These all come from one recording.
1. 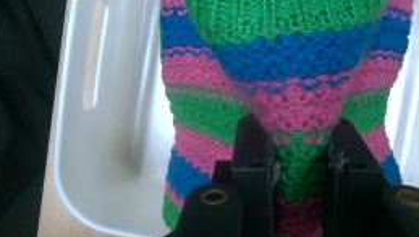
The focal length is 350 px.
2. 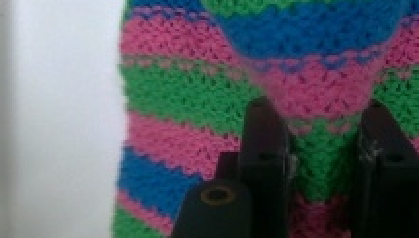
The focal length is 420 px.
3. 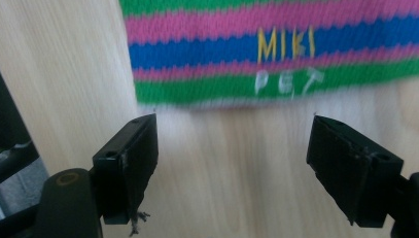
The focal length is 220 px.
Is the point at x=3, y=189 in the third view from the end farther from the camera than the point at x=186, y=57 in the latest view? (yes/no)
yes
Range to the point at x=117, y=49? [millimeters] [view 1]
264
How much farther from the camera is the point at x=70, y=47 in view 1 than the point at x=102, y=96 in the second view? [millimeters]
66
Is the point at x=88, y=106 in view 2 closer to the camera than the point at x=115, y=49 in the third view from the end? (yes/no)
yes
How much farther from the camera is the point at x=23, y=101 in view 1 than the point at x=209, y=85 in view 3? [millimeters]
210
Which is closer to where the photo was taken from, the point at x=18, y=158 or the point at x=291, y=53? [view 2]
point at x=291, y=53
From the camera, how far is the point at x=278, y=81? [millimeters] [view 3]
121
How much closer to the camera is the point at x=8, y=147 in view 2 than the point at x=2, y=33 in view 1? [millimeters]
176
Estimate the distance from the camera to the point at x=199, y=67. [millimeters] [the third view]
122
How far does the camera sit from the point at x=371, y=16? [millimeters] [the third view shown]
111
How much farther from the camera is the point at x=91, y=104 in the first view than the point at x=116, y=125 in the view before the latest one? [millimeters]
117
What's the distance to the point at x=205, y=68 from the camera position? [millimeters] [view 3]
122
